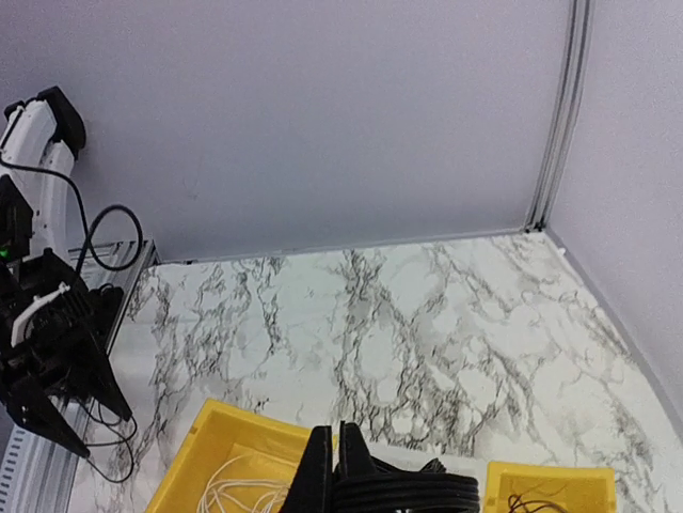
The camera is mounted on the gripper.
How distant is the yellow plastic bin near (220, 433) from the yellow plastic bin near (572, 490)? 31.2 cm
